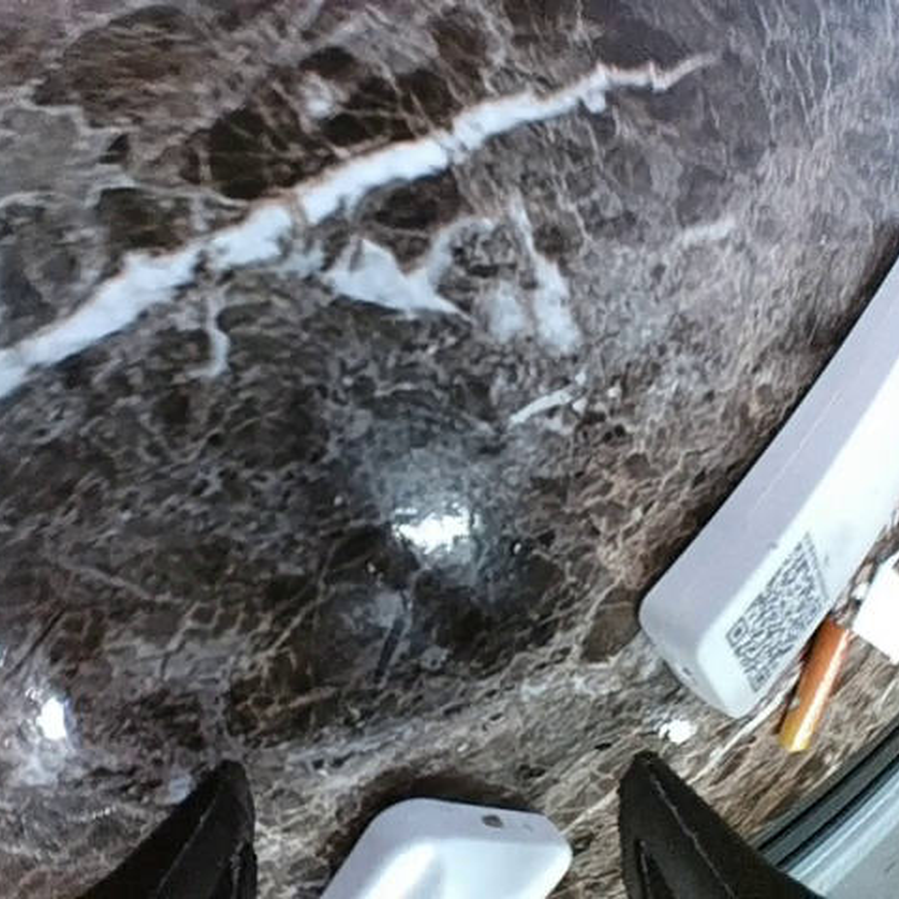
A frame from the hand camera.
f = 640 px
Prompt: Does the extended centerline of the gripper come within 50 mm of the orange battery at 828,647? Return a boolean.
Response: False

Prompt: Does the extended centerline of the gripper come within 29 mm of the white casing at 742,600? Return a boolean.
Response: False

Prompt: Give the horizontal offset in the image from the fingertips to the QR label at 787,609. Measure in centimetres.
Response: I'd say 7.3 cm right.

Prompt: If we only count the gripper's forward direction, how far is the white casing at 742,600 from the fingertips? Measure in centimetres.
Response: The white casing at 742,600 is 2.6 cm ahead.

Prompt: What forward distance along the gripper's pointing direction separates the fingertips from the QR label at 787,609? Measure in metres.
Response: 0.031 m forward.

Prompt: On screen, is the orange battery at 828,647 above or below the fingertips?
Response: The orange battery at 828,647 appears above the fingertips in the image.

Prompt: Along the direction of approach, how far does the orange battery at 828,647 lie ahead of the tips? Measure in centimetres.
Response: Around 5.8 cm to go.

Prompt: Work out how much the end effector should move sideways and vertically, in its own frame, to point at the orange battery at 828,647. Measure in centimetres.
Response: Go 11.5 cm right and 2.8 cm down.

